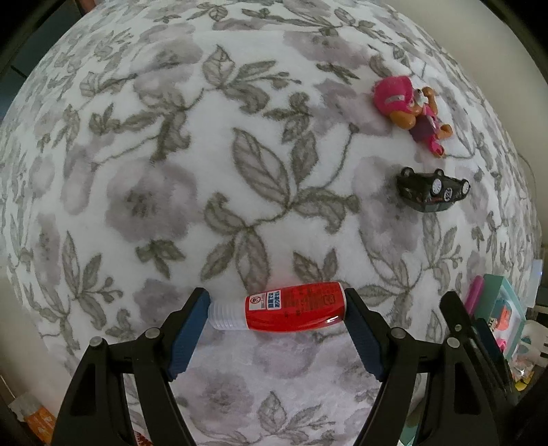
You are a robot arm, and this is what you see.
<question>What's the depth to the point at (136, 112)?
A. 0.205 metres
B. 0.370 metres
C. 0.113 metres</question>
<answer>C</answer>
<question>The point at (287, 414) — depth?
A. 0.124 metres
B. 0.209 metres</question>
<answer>A</answer>
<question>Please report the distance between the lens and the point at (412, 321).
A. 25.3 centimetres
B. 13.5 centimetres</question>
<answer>B</answer>
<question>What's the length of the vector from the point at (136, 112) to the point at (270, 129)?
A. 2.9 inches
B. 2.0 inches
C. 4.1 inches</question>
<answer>C</answer>
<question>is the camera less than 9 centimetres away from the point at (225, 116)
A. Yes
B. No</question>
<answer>B</answer>
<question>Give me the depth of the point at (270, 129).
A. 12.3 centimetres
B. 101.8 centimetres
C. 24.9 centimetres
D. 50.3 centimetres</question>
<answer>A</answer>
